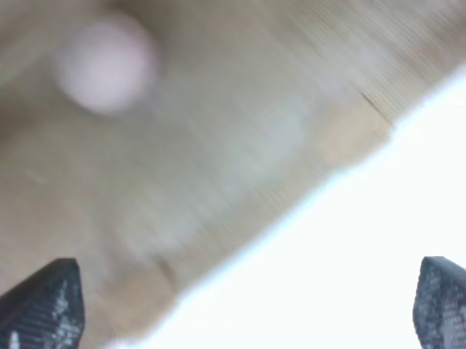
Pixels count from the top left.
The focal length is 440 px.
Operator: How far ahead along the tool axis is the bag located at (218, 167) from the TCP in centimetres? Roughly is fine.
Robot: 20 centimeters.
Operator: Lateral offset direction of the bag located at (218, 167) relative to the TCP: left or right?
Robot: Left.
